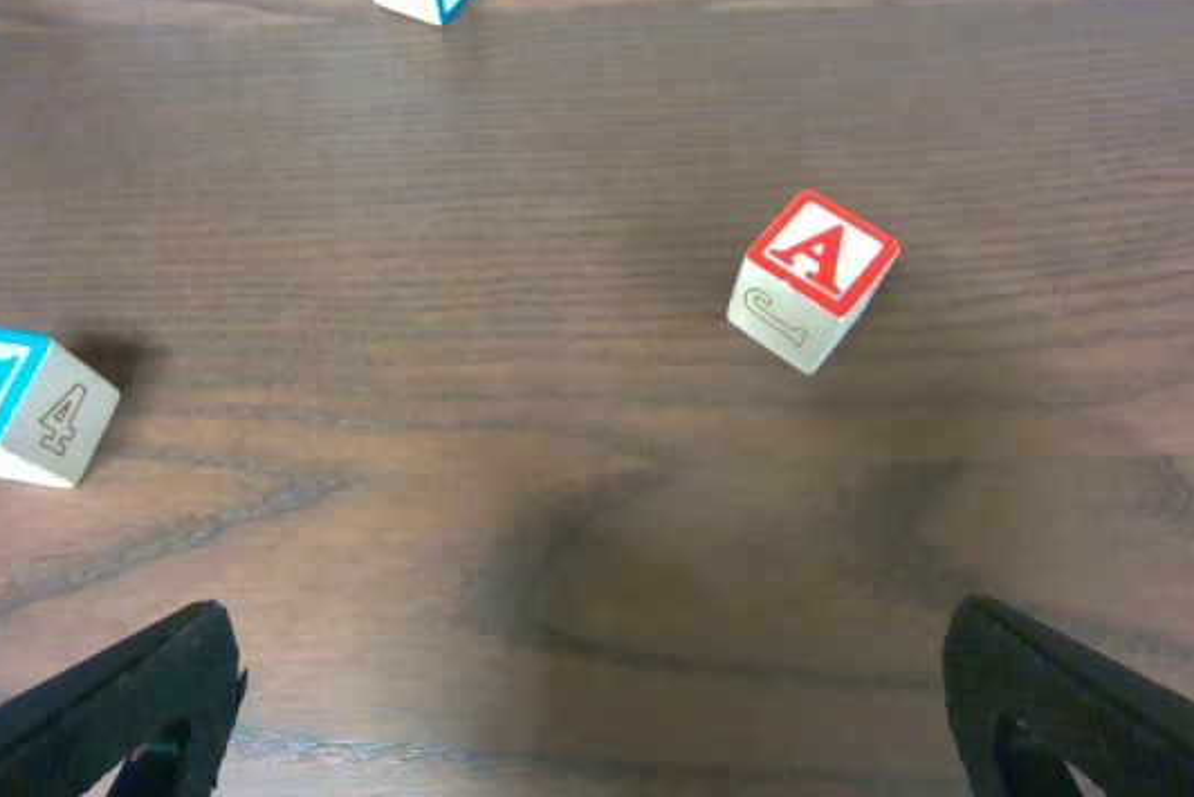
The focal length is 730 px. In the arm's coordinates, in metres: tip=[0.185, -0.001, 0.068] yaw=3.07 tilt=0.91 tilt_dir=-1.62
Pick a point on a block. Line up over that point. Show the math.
Block: pixel (5, 405)
Going straight down, the gripper lands at: (586, 705)
Error right in the picture ≈ -0.136 m
Error up in the picture ≈ 0.059 m
Picture right, in the arm's axes = (cos(yaw), sin(yaw)) = (cos(3.07), sin(3.07)) = (-0.997, 0.072)
Picture up, in the arm's axes = (-sin(yaw), cos(yaw)) = (-0.072, -0.997)
Move = error right × picture right + error up × picture up = -0.136 × (-0.997, 0.072) + 0.059 × (-0.072, -0.997) = (0.131, -0.069) m
Target = tip + move = (0.185, -0.001) + (0.131, -0.069) = (0.316, -0.070) m
Distance to move = √(0.131² + (-0.069)²) = 0.148 m
Lined up before moving (within 0.02 m)? 0.148 ≥ 0.02, so no
